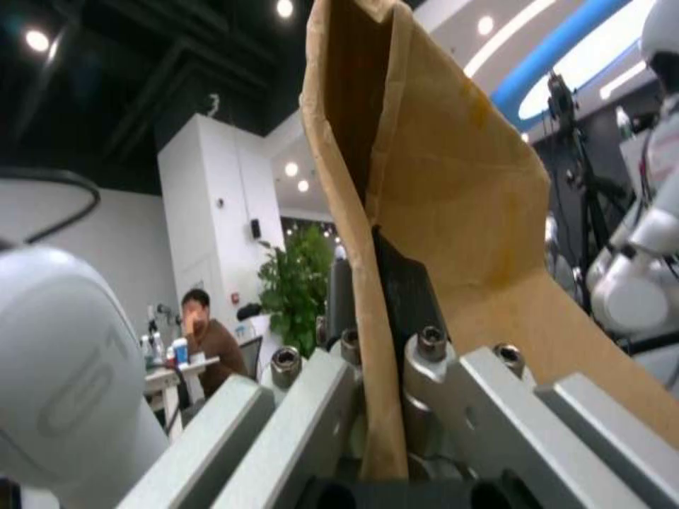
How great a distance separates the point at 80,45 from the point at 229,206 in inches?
82.29

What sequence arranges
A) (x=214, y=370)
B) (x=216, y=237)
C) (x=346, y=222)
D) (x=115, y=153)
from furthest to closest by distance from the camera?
(x=115, y=153)
(x=216, y=237)
(x=214, y=370)
(x=346, y=222)

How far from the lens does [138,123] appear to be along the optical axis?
16.003 feet

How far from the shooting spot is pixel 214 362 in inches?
83.34

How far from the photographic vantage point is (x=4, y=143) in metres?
4.102

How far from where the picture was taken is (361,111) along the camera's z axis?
0.511ft

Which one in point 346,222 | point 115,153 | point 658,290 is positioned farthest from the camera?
point 115,153

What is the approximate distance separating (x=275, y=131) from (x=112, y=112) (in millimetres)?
2269

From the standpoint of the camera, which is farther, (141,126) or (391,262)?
(141,126)

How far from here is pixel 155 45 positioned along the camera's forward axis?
4.213 meters

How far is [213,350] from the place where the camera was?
2.228 metres

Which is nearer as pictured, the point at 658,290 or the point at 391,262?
the point at 391,262

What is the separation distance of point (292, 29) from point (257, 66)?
649 mm

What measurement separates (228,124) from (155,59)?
104.1 centimetres

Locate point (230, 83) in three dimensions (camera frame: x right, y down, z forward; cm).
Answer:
(-158.6, -185.3, 493.0)

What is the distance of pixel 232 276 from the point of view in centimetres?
414.0

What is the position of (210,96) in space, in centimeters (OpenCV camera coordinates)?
(-175.9, -160.7, 463.4)

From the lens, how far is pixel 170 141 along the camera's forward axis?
15.497 ft

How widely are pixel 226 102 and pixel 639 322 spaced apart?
5066 mm

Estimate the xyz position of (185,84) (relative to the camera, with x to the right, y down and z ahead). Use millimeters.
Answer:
(-2070, -1709, 4575)

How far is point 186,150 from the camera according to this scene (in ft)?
14.827

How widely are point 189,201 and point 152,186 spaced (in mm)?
1462

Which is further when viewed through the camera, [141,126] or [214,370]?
[141,126]
